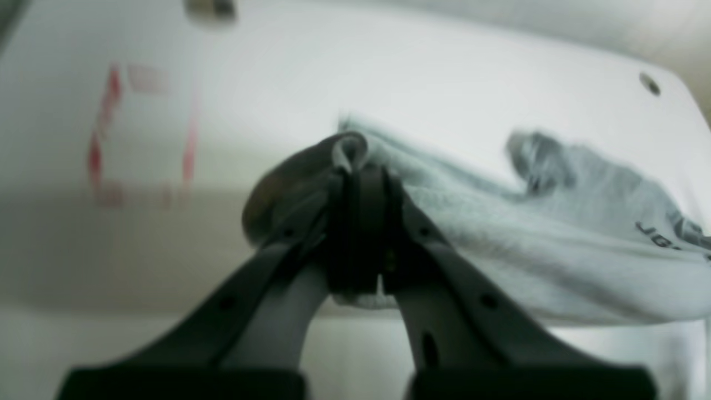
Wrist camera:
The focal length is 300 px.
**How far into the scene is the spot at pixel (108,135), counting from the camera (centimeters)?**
28.7 centimeters or so.

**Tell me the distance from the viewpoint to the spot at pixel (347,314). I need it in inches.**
Depth: 10.9 inches.

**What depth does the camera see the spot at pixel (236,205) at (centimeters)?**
It's 29.1 centimeters away.

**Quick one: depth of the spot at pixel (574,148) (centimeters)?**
41.8 centimeters, roughly.

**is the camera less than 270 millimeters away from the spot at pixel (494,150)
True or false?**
False.

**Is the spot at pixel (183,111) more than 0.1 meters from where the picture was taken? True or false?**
True.

